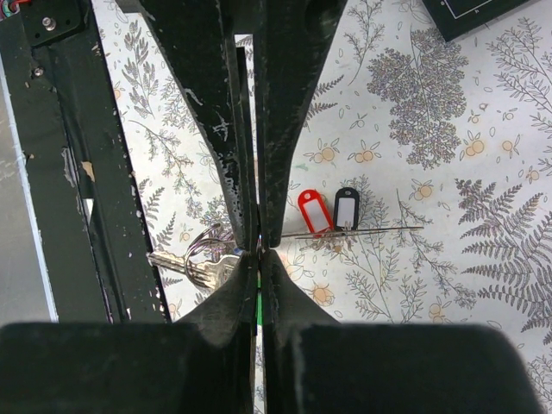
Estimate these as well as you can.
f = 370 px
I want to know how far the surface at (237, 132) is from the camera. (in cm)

about 9.9cm

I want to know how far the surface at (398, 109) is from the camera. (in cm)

about 35.2cm

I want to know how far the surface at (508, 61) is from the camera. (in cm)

about 34.0cm

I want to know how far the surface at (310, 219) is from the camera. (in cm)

about 35.4cm

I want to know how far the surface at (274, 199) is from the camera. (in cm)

about 11.6cm

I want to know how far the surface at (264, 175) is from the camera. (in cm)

about 10.9cm

